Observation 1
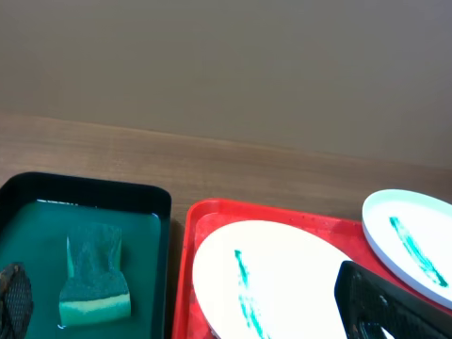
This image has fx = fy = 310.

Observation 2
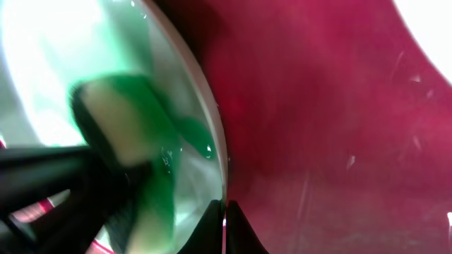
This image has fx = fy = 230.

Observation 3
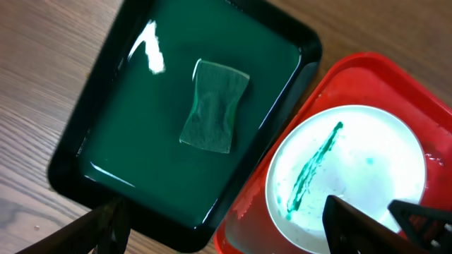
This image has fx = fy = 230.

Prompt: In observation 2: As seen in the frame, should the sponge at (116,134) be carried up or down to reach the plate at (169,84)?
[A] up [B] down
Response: [A] up

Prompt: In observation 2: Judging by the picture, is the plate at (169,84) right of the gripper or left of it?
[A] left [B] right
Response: [A] left

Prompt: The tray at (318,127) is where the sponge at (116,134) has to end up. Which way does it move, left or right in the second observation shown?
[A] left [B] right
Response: [B] right

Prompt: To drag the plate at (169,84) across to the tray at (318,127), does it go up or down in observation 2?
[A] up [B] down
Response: [B] down

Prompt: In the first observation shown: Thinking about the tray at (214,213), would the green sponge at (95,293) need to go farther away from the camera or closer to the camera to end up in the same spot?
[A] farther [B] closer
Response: [A] farther

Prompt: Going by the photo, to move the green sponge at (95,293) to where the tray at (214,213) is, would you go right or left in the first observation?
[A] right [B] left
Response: [A] right

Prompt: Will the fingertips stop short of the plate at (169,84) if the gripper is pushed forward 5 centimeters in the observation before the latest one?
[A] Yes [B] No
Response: [B] No

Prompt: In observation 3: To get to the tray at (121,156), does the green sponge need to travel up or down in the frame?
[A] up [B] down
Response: [B] down

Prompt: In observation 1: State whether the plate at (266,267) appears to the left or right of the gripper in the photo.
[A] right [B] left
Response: [A] right

